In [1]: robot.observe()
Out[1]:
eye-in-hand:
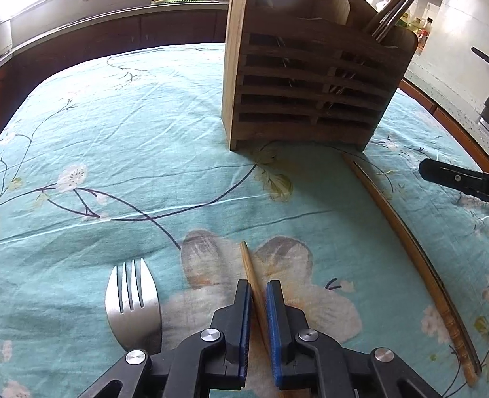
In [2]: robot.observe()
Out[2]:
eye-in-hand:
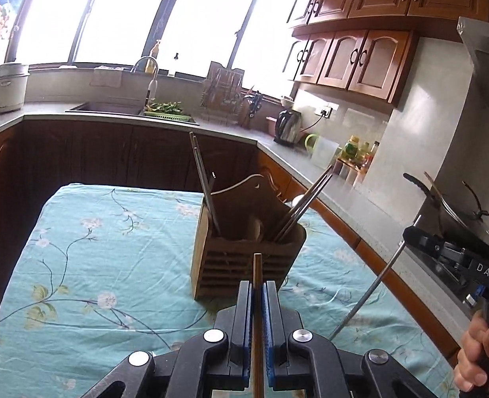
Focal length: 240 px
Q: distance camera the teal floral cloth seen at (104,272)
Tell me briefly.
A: I'd estimate 0.329 meters.
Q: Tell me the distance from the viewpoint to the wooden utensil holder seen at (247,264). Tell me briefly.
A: About 0.340 meters from the camera.
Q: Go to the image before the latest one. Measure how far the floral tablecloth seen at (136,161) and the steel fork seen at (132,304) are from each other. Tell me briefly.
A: ~0.116 meters
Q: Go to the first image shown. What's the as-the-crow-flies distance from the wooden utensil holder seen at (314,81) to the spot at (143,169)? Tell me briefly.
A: I get 0.144 meters.
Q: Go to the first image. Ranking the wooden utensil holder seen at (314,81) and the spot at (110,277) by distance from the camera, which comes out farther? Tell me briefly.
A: Probably the wooden utensil holder seen at (314,81).
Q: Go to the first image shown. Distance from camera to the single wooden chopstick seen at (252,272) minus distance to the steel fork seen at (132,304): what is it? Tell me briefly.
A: 0.031 meters farther.
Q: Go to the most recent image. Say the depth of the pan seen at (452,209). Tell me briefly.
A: Estimated at 0.566 meters.
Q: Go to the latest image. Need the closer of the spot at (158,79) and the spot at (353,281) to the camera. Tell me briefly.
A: Should be the spot at (353,281).
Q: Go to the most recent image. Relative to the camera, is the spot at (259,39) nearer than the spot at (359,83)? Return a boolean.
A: false
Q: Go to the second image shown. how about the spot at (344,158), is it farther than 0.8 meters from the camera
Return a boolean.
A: true
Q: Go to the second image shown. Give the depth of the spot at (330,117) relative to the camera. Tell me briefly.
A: I'd estimate 1.677 meters.
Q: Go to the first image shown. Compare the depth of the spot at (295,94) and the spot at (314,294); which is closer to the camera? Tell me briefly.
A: The spot at (314,294) is the nearer one.
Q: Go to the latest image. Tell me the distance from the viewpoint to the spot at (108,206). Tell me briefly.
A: The depth is 0.492 meters.
